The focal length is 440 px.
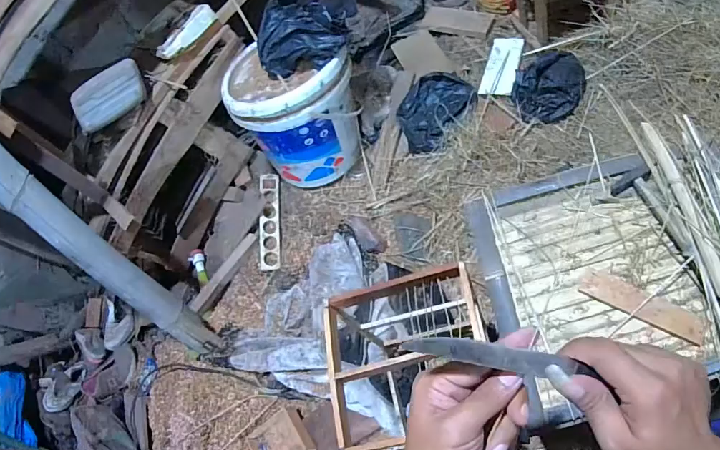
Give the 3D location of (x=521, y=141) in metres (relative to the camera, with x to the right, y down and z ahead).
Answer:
(0.381, -0.213, 1.011)

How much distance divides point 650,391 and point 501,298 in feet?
1.145

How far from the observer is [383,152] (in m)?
1.154

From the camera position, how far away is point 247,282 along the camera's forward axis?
1.155m

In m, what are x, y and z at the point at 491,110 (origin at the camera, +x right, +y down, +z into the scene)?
(0.318, -0.297, 1.055)

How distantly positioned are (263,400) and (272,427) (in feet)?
0.253

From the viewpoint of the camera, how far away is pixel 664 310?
45.0 cm

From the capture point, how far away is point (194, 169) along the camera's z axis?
124.6 cm

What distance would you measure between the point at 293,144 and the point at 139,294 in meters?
0.486

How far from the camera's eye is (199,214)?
1.202 m

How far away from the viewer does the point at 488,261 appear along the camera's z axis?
58.1 cm

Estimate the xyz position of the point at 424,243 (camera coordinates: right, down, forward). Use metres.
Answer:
(0.146, 0.041, 0.989)

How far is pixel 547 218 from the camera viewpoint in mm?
573

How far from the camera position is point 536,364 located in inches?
10.17

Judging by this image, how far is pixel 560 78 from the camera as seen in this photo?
980 mm

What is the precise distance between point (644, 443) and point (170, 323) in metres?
0.976
